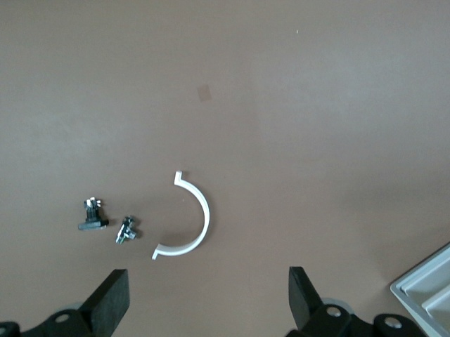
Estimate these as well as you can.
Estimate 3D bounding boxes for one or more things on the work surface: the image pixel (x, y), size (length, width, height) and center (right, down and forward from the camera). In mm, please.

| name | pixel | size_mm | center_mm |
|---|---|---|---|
| black metal connector | [93, 220] | [64, 57, 21] | [-278, 95, 576] |

